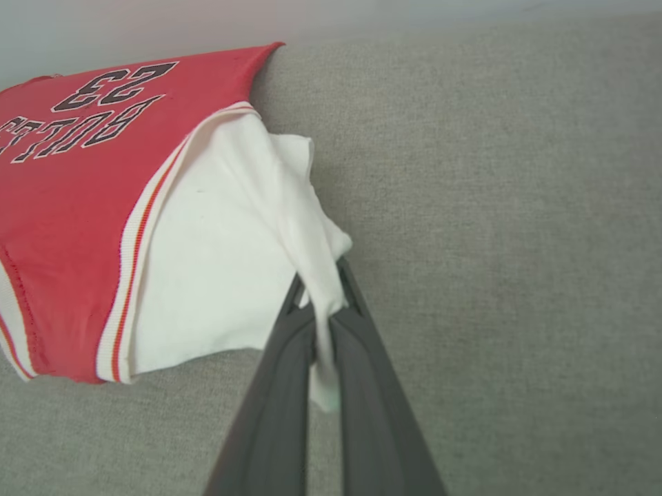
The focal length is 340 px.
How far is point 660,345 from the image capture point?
148mm

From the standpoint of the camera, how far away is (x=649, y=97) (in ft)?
0.636

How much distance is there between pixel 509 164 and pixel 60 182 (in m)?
0.277

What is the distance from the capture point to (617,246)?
0.539ft

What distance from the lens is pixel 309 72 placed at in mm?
243

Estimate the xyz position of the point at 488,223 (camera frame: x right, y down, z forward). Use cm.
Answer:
(8.2, -1.3, 17.7)

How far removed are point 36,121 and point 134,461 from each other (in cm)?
28.6

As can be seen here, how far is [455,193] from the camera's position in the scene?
18.6cm

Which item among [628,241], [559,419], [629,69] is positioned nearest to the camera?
[559,419]

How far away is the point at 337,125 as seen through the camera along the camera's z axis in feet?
0.710

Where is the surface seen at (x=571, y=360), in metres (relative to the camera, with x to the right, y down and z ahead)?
(0.107, 0.050, 0.150)

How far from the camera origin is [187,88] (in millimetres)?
250

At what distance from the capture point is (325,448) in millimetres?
152

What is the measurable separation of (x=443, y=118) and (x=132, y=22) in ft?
1.507

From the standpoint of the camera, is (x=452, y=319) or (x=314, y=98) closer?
(x=452, y=319)

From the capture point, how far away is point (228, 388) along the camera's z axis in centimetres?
16.6

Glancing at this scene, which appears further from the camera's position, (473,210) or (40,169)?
(40,169)

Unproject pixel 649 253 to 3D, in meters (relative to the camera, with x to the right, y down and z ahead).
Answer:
(0.153, 0.003, 0.161)

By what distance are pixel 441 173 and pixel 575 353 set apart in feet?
0.357

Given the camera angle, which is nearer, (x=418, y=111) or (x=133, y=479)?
(x=133, y=479)

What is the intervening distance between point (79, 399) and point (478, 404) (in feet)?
0.679

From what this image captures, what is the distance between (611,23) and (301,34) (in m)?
0.333

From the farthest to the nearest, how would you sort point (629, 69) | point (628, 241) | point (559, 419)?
point (629, 69), point (628, 241), point (559, 419)
